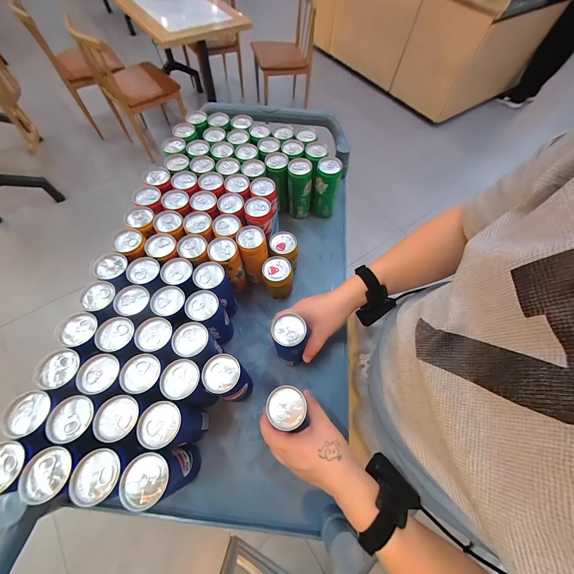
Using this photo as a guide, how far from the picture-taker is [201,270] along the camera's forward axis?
0.421 metres

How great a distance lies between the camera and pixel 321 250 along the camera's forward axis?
0.626 m

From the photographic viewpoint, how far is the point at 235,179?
0.519 meters

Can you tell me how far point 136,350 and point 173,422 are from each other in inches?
4.66

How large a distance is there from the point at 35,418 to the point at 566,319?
22.27 inches

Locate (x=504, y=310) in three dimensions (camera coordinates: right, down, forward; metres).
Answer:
(0.193, 0.021, 0.214)

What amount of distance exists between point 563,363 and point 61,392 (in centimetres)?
53.2

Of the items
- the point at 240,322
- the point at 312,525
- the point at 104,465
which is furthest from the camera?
the point at 240,322

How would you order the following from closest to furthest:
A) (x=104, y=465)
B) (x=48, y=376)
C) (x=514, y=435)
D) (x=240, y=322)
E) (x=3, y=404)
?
(x=514, y=435)
(x=104, y=465)
(x=48, y=376)
(x=240, y=322)
(x=3, y=404)

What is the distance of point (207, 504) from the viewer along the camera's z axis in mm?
367

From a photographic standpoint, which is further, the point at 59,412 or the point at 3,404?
the point at 3,404

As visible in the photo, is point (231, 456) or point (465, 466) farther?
point (231, 456)

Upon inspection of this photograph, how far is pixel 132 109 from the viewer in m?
2.019

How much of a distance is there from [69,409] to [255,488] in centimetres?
29.4

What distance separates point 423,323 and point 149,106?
107.72 inches

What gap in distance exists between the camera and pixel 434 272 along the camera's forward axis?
0.381 metres

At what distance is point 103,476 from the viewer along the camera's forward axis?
0.922 ft

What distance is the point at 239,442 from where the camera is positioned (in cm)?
41.9

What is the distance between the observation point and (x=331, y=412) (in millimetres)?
442

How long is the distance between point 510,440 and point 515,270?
0.137m

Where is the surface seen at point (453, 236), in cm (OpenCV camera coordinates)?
(24.5, -7.4, 35.4)

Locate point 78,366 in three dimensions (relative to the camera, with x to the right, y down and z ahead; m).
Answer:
(-0.294, 0.112, 0.339)

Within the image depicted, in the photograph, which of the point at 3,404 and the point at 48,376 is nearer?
the point at 48,376
